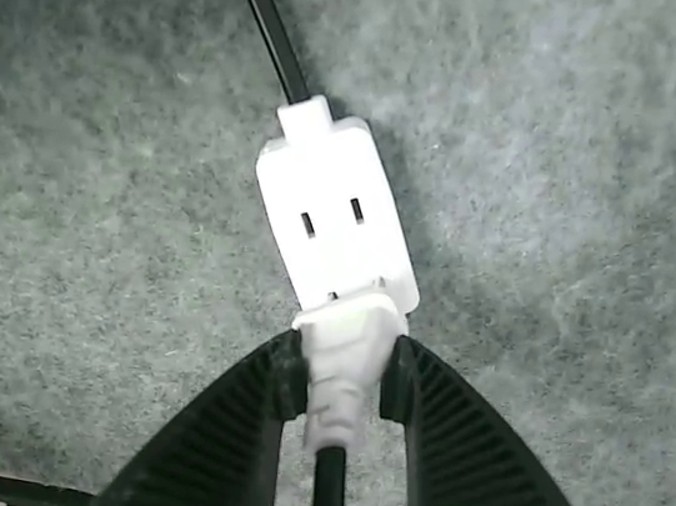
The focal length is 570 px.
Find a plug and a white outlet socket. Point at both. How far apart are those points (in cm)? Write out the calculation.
Plug: pixel (344, 354), depth ≈ 12.5 cm
White outlet socket: pixel (331, 220), depth ≈ 13.7 cm
Difference in the image plane ≈ 3.1 cm
Depth difference = 13.7 − 12.5 = 1.2 cm
Straight-line distance = √(difference in the image plane² + depth difference²) = √(3.1² + 1.2²) = 3.3 cm
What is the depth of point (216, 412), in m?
0.100
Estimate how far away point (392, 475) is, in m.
0.193
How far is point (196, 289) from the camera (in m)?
0.162
